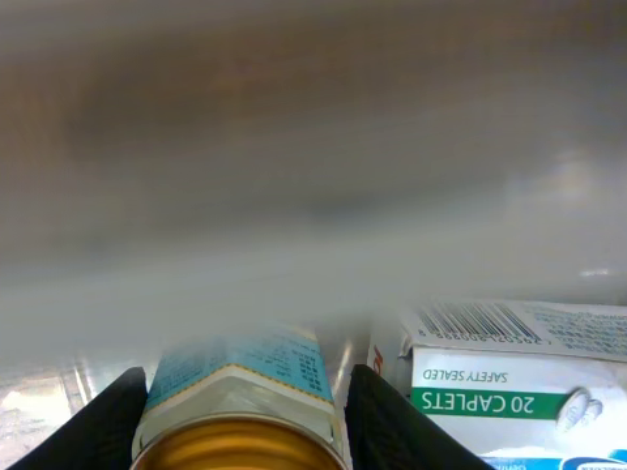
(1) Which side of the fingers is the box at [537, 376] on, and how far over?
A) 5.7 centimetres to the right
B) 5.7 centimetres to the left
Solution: A
